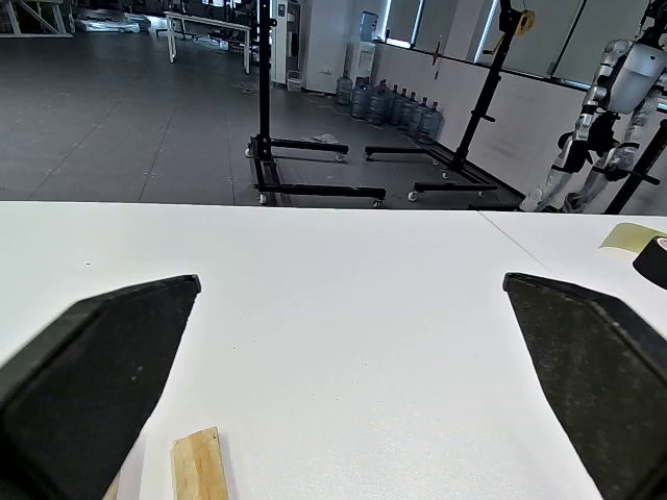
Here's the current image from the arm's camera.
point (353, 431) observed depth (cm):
22
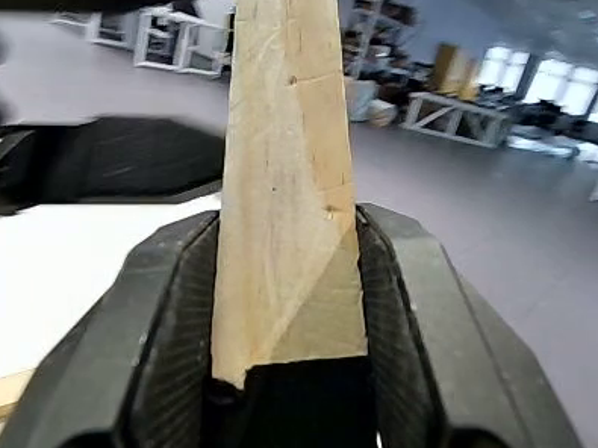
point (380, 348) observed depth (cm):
7
